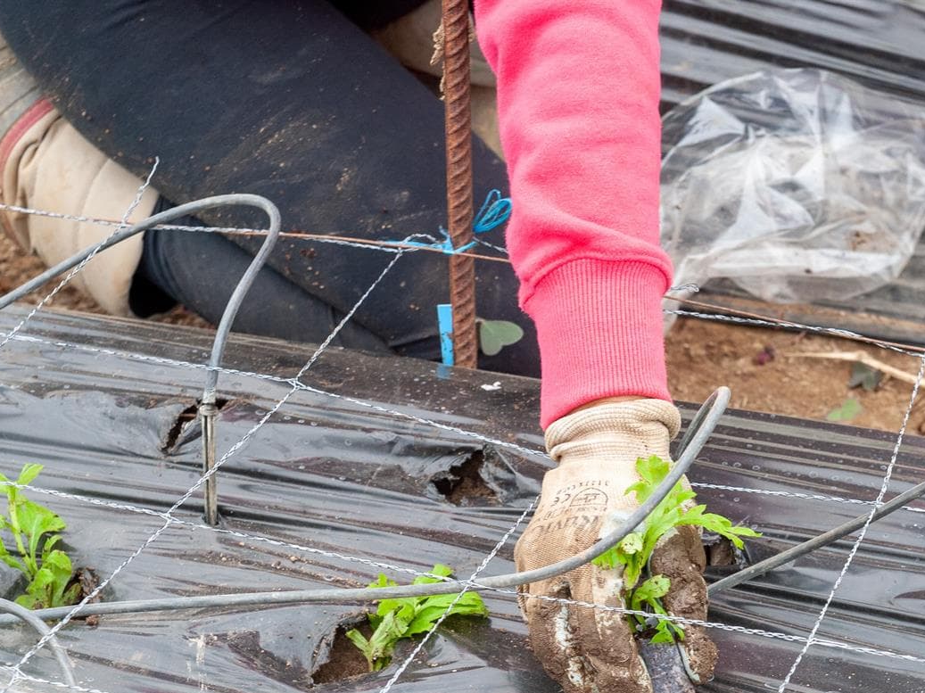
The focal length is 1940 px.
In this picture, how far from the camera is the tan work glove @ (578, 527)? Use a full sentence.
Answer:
The tan work glove @ (578, 527) appears at a camera distance of 99.0 centimeters.
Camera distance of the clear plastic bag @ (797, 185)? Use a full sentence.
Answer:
From the lens, the clear plastic bag @ (797, 185) is about 160.3 centimeters away.
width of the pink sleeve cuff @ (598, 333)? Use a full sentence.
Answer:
The real-world width of the pink sleeve cuff @ (598, 333) is close to 8.0 centimeters.
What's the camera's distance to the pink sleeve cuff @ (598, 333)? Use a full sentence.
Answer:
The pink sleeve cuff @ (598, 333) appears at a camera distance of 101.1 centimeters.
